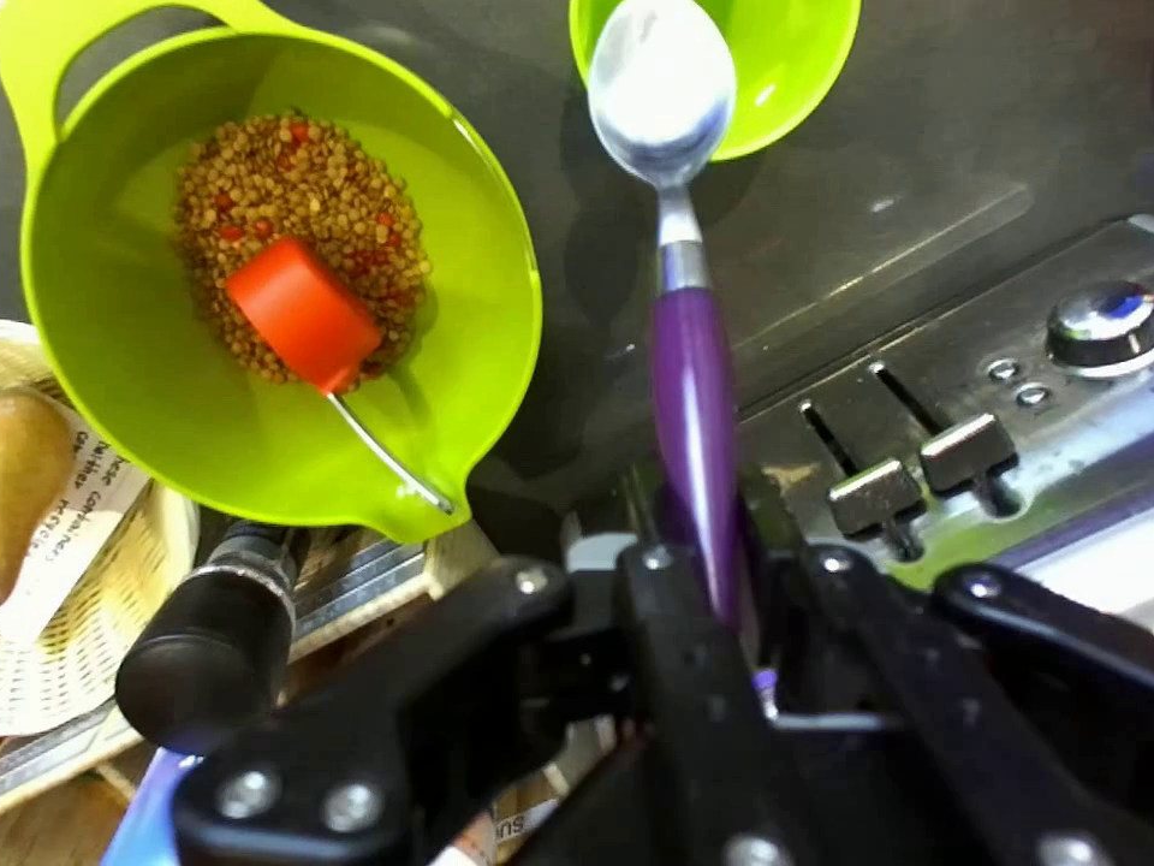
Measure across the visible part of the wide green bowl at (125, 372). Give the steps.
Physical size ≈ 18.3 cm
Edges: (22, 271), (537, 271)
Size in pixels = 537 - 22 = 515 px
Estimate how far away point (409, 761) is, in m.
0.091
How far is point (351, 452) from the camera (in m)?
0.387
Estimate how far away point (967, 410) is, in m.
0.327
